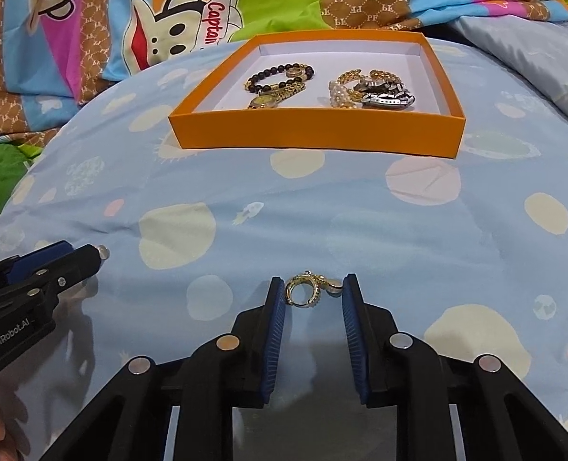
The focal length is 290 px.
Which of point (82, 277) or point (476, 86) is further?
point (476, 86)

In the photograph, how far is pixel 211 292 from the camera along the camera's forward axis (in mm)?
139

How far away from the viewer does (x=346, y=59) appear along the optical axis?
0.29 metres

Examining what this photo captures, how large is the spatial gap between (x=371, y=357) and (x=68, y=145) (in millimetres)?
389

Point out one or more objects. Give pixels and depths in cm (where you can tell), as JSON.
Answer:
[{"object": "orange tray", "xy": [313, 132], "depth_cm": 18.2}, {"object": "dark bead bracelet", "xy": [282, 77]}]

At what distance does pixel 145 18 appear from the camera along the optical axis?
0.35 m

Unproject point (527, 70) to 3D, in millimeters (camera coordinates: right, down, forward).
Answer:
(271, -180, 210)

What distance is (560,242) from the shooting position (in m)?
0.11

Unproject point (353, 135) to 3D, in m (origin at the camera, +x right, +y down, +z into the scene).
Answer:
(0.043, -0.059, 0.175)

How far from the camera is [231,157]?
20.1 cm

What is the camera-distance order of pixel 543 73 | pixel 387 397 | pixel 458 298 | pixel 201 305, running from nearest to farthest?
pixel 387 397 → pixel 458 298 → pixel 201 305 → pixel 543 73

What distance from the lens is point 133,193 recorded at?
0.20 m

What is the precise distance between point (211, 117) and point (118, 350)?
15.7 cm

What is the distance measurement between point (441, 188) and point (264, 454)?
0.16 metres

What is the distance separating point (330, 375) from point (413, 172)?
12.5 cm

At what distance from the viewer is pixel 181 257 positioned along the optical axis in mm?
155

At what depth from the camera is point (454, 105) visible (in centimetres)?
16.1

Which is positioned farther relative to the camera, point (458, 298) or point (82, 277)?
point (82, 277)
